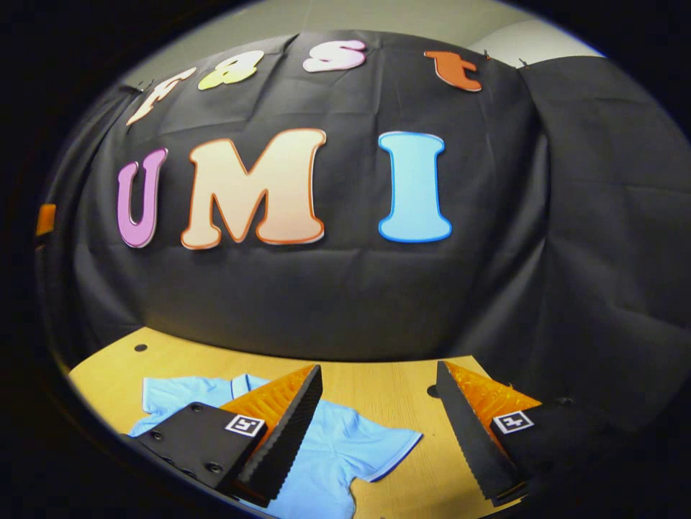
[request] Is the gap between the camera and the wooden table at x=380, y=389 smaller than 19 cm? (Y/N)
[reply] N.
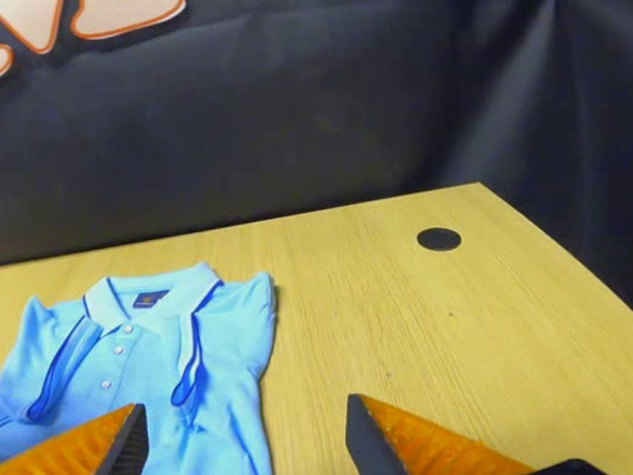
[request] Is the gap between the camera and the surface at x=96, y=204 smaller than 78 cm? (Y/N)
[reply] Y.
